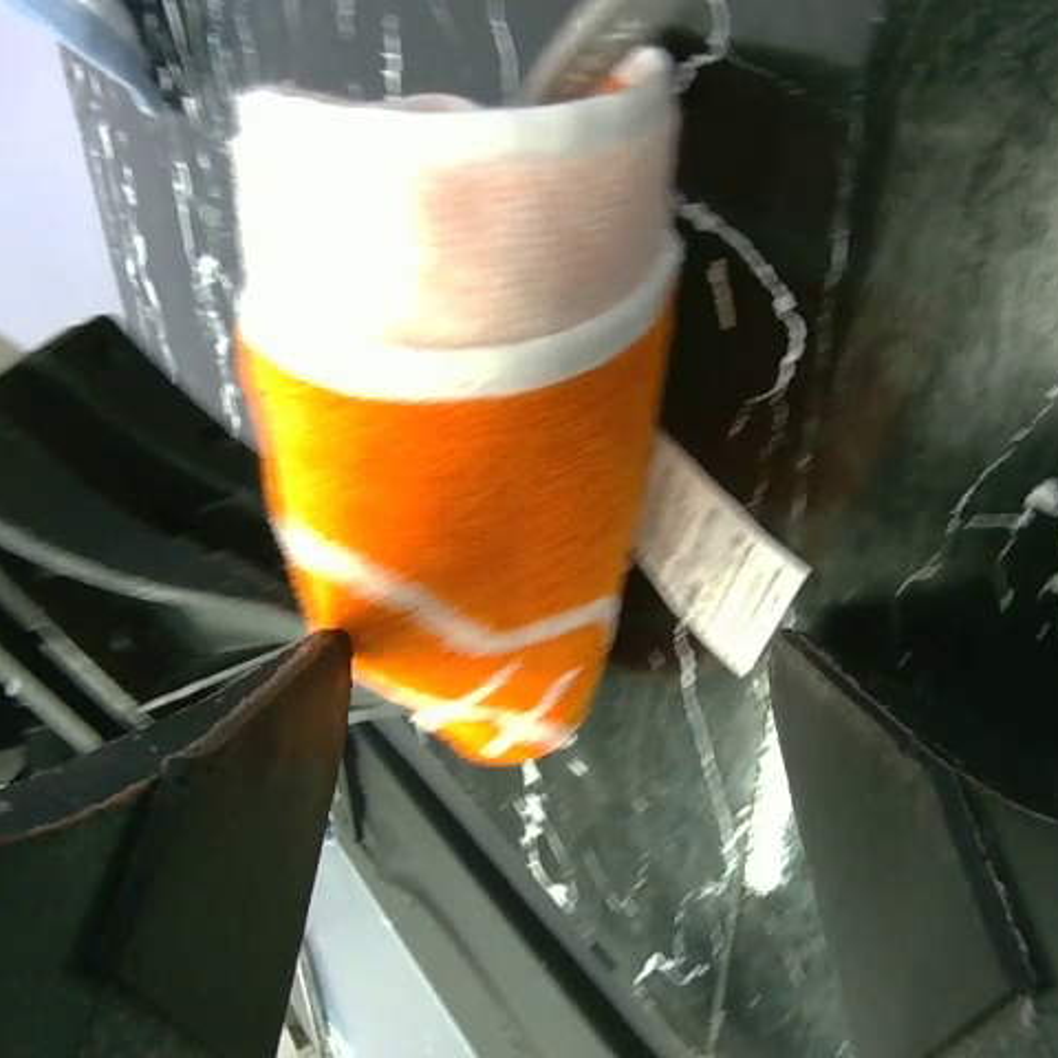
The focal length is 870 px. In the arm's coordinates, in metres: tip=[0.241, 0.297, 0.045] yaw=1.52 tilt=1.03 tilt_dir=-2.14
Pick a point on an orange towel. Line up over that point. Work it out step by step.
Orange towel: pixel (455, 318)
Spot straight below the gripper: (712, 593)
Error right in the picture ≈ 0.003 m
Error up in the picture ≈ 0.059 m
Picture right, in the arm's axes = (cos(yaw), sin(yaw)) = (cos(1.52), sin(1.52)) = (0.051, 0.999)
Picture up, in the arm's axes = (-sin(yaw), cos(yaw)) = (-0.999, 0.051)
Move = error right × picture right + error up × picture up = 0.003 × (0.051, 0.999) + 0.059 × (-0.999, 0.051) = (-0.059, 0.006) m
Target = tip + move = (0.241, 0.297) + (-0.059, 0.006) = (0.182, 0.303) m
Length of the move = √((-0.059)² + 0.006²) = 0.059 m
Lined up to begin with (within 0.02 m)? 0.059 ≥ 0.02, so no
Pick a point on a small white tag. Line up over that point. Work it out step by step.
Small white tag: pixel (719, 571)
Spot straight below the gripper: (712, 593)
Error right in the picture ≈ 0.002 m
Error up in the picture ≈ 0.005 m
Picture right, in the arm's axes = (cos(yaw), sin(yaw)) = (cos(1.52), sin(1.52)) = (0.051, 0.999)
Picture up, in the arm's axes = (-sin(yaw), cos(yaw)) = (-0.999, 0.051)
Move = error right × picture right + error up × picture up = 0.002 × (0.051, 0.999) + 0.005 × (-0.999, 0.051) = (-0.005, 0.002) m
Target = tip + move = (0.241, 0.297) + (-0.005, 0.002) = (0.236, 0.299) m
Length of the move = √((-0.005)² + 0.002²) = 0.005 m
Lined up to begin with (within 0.02 m)? 0.005 < 0.02, so yes
